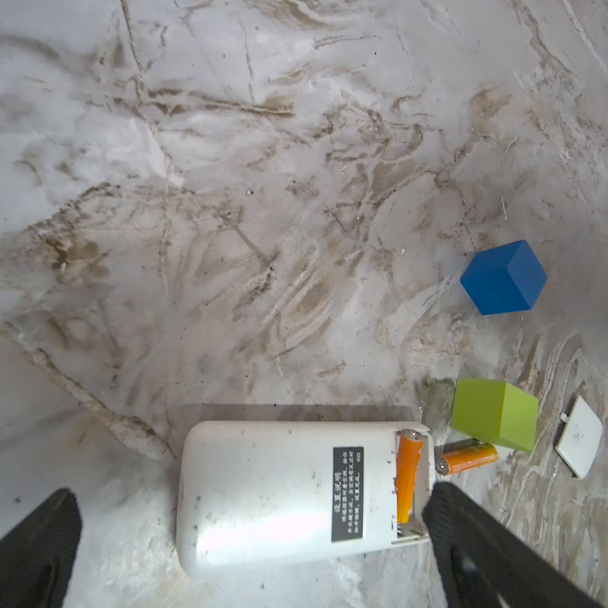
(1) Would it be a mistake to describe the orange battery near (409, 451) as being to the right of the blue cube near (505, 276) in this photo? Return JSON.
Solution: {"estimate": "yes"}
(2) A point one quarter of the way from the orange battery near (409, 451) toward the blue cube near (505, 276) lies on which side of the orange battery near (409, 451), right or left? Return JSON.
Solution: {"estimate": "right"}
(3) After the wrist spins the camera 180 degrees about its viewing axis, where does the green cube near (494, 413) appear, right or left? Return JSON.
Solution: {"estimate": "left"}
(4) Suppose the wrist-camera picture is spun 180 degrees. Of the blue cube near (505, 276) or the green cube near (494, 413), which ends up closer to the image's bottom? Return JSON.
Solution: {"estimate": "the blue cube"}
